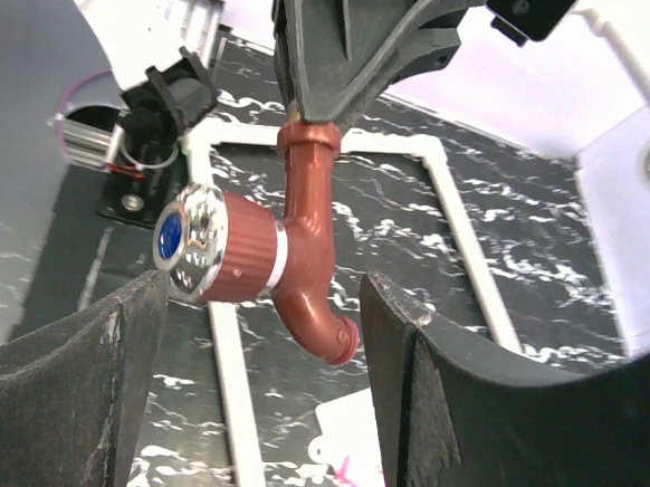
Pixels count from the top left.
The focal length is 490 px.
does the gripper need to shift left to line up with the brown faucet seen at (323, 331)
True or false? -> false
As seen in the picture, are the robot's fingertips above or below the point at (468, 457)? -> above
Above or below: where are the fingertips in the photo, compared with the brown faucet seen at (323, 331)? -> above
